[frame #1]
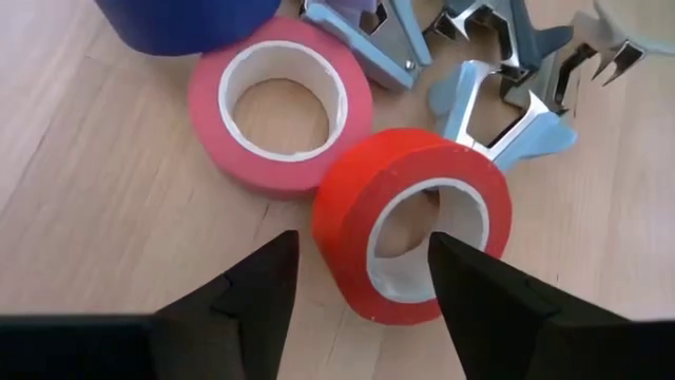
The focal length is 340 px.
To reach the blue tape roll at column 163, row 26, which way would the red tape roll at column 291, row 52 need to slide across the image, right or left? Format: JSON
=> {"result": "left"}
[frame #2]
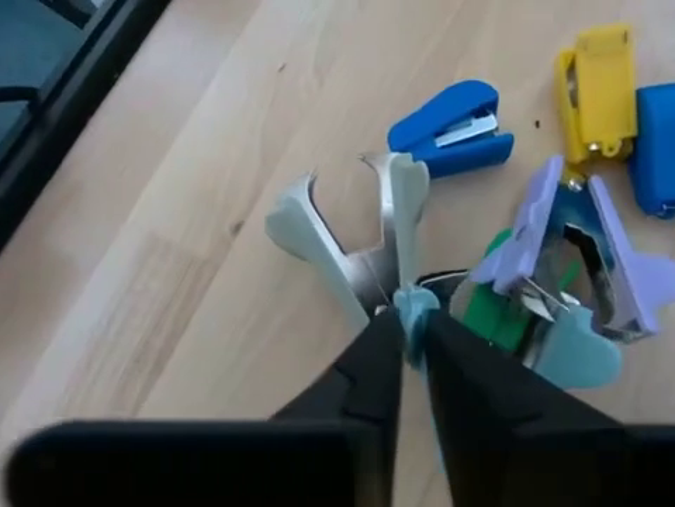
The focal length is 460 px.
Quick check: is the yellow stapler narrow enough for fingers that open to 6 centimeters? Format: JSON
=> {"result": true}
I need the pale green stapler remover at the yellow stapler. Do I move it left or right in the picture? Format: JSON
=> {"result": "right"}
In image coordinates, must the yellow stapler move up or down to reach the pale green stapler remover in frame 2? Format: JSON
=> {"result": "down"}
